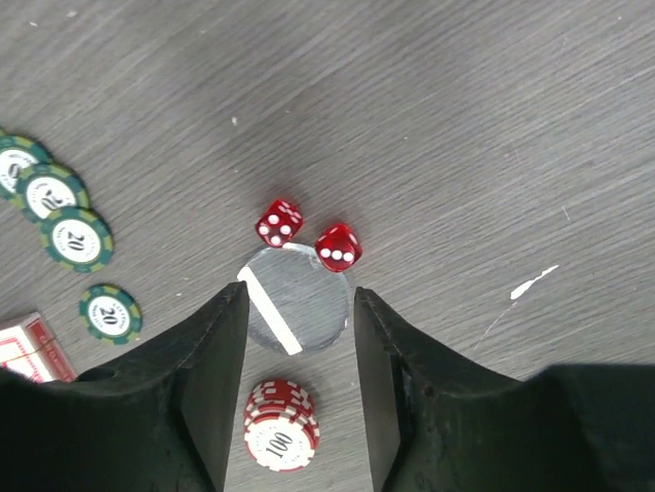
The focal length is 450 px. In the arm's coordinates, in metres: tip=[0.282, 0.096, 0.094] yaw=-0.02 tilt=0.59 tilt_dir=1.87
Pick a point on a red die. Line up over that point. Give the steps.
Red die: at (336, 246)
Going straight down, the gripper lands at: (329, 240)
Gap right in the picture ≈ 0.003 m
Gap up in the picture ≈ -0.003 m
Picture right, in the arm's axes = (cos(yaw), sin(yaw)) = (cos(-0.02), sin(-0.02)) = (1.000, -0.020)
Picture up, in the arm's axes = (-sin(yaw), cos(yaw)) = (0.020, 1.000)
Move = gap right × picture right + gap up × picture up = 0.003 × (1.000, -0.020) + (-0.003) × (0.020, 1.000) = (0.003, -0.003) m
Target = tip + move = (0.282, 0.096) + (0.003, -0.003) = (0.285, 0.093) m
Distance to move = √(0.003² + (-0.003)²) = 0.004 m
Lined up before the move (within 0.02 m)? 0.004 < 0.02, so yes
